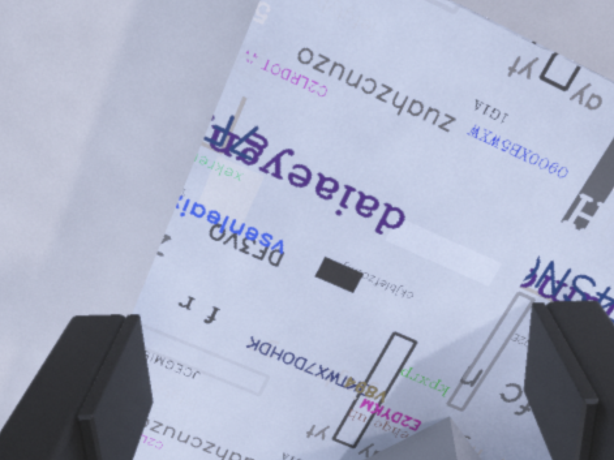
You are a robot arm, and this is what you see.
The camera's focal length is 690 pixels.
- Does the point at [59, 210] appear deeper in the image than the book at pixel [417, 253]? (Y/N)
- Y
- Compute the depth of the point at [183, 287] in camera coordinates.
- approximately 19.8cm
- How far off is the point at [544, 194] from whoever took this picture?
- approximately 17.9cm
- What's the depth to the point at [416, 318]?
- approximately 19.6cm
